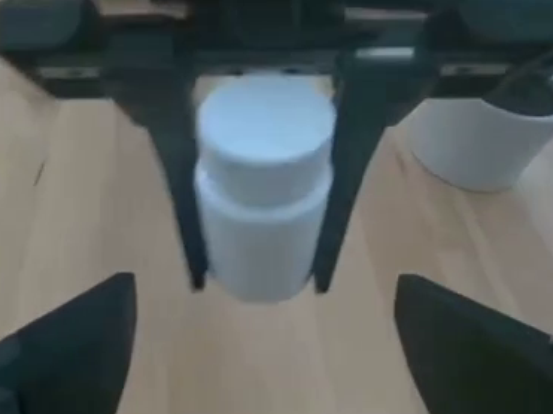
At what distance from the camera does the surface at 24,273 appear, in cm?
28
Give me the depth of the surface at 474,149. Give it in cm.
38
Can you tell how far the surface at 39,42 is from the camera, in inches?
6
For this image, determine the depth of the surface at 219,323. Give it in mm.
288
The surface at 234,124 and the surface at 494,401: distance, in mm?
87
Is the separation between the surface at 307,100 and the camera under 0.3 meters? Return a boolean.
True
